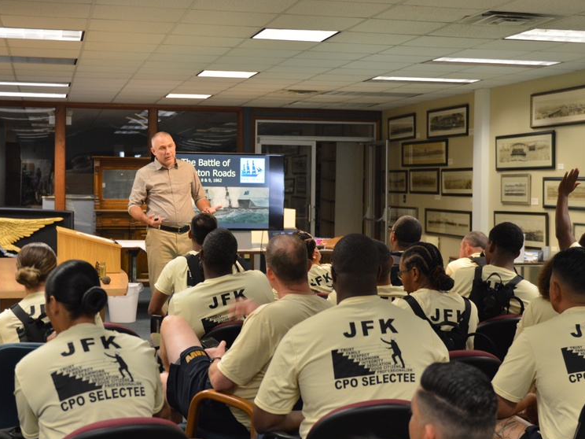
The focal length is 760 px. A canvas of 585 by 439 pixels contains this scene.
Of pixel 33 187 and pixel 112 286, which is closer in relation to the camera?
pixel 112 286

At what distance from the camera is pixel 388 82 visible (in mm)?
9648

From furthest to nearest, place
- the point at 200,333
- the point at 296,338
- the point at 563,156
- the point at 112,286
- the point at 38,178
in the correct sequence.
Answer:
the point at 38,178
the point at 563,156
the point at 112,286
the point at 200,333
the point at 296,338

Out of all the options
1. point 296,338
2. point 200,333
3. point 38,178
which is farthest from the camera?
point 38,178

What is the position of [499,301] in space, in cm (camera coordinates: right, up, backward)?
(106, -42, -387)

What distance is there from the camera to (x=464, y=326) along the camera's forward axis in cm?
332

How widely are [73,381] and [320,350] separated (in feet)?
2.31

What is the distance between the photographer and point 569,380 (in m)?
2.30

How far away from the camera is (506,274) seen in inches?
155

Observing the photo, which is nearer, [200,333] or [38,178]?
[200,333]

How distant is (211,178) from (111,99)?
3.59 meters

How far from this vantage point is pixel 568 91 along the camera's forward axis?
870cm

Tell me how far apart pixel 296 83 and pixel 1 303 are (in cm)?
488

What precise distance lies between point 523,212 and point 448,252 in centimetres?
199

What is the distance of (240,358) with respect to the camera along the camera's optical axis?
2.64 meters

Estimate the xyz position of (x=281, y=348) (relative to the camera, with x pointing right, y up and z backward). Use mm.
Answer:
(-32, -388, -2293)

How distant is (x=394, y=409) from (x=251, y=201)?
7.25m

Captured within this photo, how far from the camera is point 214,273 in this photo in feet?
11.8

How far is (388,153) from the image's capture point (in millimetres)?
13336

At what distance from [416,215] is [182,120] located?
4.38m

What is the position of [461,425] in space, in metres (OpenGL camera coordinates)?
(0.30, -0.36, -1.34)

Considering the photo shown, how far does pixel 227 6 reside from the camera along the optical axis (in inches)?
218

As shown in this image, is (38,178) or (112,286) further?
(38,178)
